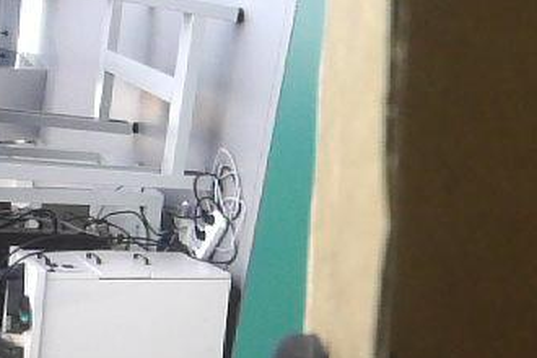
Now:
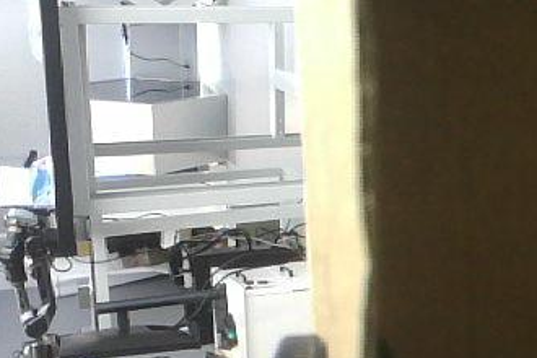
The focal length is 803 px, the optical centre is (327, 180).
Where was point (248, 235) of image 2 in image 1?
[55, 217]
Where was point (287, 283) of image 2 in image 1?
[94, 270]
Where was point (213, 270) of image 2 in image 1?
[12, 249]
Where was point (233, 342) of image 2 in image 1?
[26, 326]
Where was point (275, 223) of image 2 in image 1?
[85, 209]
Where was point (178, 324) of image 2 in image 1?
out of view
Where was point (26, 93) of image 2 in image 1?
out of view
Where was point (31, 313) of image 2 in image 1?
out of view
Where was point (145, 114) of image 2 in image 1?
out of view
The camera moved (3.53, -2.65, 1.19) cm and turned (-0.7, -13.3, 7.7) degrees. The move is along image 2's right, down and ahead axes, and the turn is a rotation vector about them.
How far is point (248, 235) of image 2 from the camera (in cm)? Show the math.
Same point in image 1: (55, 217)
Lens distortion: small
Without the rotation = (55, 217) rotated by (0.7, 13.3, -7.7) degrees = (257, 228)
Disparity in x = 257 - 248 = 9 px, too small to triangulate
Estimated depth ≈ 282.8 cm
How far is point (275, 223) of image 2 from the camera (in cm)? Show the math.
Same point in image 1: (85, 209)
Lens distortion: small
Without the rotation = (85, 209) rotated by (0.7, 13.3, -7.7) degrees = (283, 217)
Disparity in x = 283 - 275 = 8 px, too small to triangulate
Estimated depth ≈ 284.9 cm
